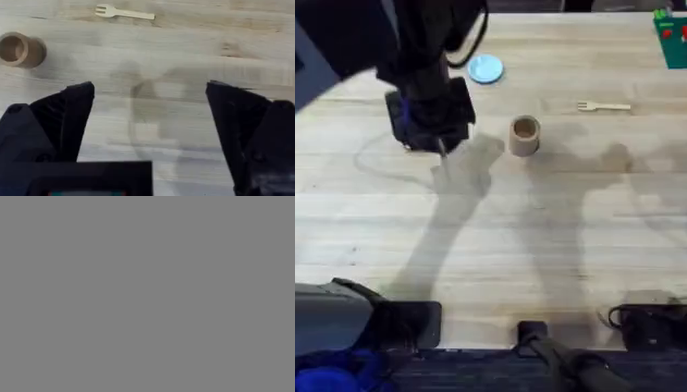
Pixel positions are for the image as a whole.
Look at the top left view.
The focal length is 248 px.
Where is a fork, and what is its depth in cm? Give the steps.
Pixel: (124, 13)
Opposite edges: (94, 10), (154, 13)
Apparent size = sqrt((154 - 94)^2 + (13 - 10)^2) = 60 px
Real size ≈ 11.4 cm
Distance from the camera = focal length * real size / apparent size = 248 * 11.4 / 60 = 47.1 cm
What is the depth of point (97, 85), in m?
0.468
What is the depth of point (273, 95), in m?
0.473
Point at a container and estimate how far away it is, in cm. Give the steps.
Pixel: (19, 49)
Opposite edges: (17, 67), (23, 34)
Apparent size = sqrt((23 - 17)^2 + (67 - 34)^2) = 34 px
Real size ≈ 5.5 cm
Distance from the camera = focal length * real size / apparent size = 248 * 5.5 / 34 = 40.1 cm
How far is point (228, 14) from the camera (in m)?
0.480
